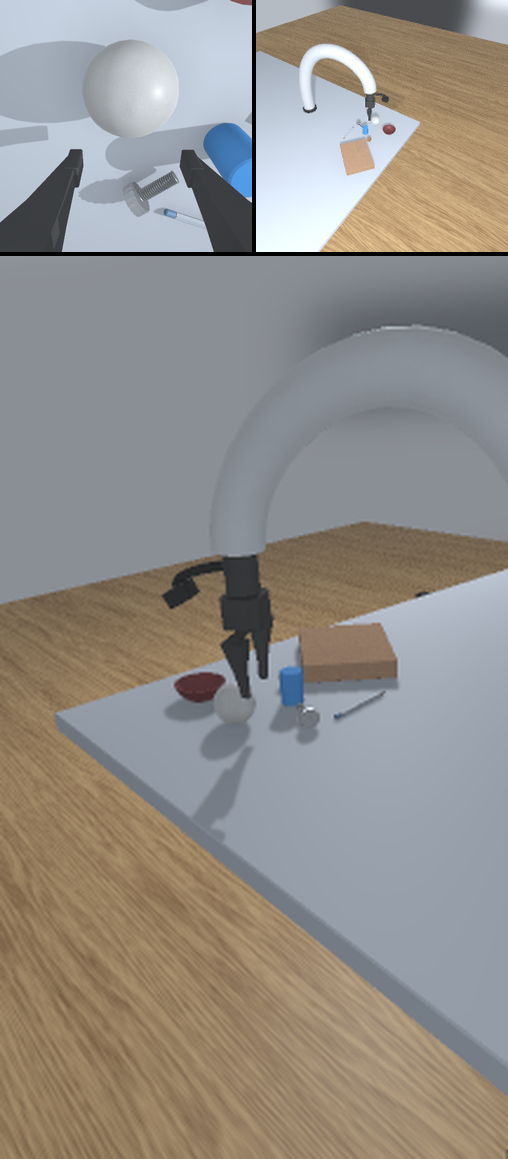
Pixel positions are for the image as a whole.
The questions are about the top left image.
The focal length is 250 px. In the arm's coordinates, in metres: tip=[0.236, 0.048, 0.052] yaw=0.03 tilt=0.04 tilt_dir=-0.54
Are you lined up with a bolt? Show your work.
Bolt: at (149, 191)
Where the gripper would land: (125, 117)
Error right in the picture ≈ 0.020 m
Error up in the picture ≈ -0.063 m
Picture right, in the arm's axes = (cos(yaw), sin(yaw)) = (cos(0.03), sin(0.03)) = (1.000, 0.030)
Picture up, in the arm's axes = (-sin(yaw), cos(yaw)) = (-0.030, 1.000)
Move = error right × picture right + error up × picture up = 0.020 × (1.000, 0.030) + (-0.063) × (-0.030, 1.000) = (0.022, -0.062) m
Target = tip + move = (0.236, 0.048) + (0.022, -0.062) = (0.258, -0.014) m
Length of the move = √(0.022² + (-0.062)²) = 0.066 m
Lined up (within 0.02 m)? 0.066 ≥ 0.02, so no
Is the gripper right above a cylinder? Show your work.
Cylinder: at (240, 160)
Where the gripper would land: (125, 117)
Error right in the picture ≈ 0.073 m
Error up in the picture ≈ -0.009 m
Picture right, in the arm's axes = (cos(yaw), sin(yaw)) = (cos(0.03), sin(0.03)) = (1.000, 0.030)
Picture up, in the arm's axes = (-sin(yaw), cos(yaw)) = (-0.030, 1.000)
Move = error right × picture right + error up × picture up = 0.073 × (1.000, 0.030) + (-0.009) × (-0.030, 1.000) = (0.073, -0.007) m
Target = tip + move = (0.236, 0.048) + (0.073, -0.007) = (0.309, 0.041) m
Length of the move = √(0.073² + (-0.007)²) = 0.073 m
Lined up (within 0.02 m)? 0.073 ≥ 0.02, so no
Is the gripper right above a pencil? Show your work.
Pencil: at (184, 218)
Where the gripper would land: (125, 117)
Error right in the picture ≈ 0.060 m
Error up in the picture ≈ -0.108 m
Picture right, in the arm's axes = (cos(yaw), sin(yaw)) = (cos(0.03), sin(0.03)) = (1.000, 0.030)
Picture up, in the arm's axes = (-sin(yaw), cos(yaw)) = (-0.030, 1.000)
Move = error right × picture right + error up × picture up = 0.060 × (1.000, 0.030) + (-0.108) × (-0.030, 1.000) = (0.063, -0.106) m
Target = tip + move = (0.236, 0.048) + (0.063, -0.106) = (0.299, -0.058) m
Length of the move = √(0.063² + (-0.106)²) = 0.123 m
Lined up (within 0.02 m)? 0.123 ≥ 0.02, so no
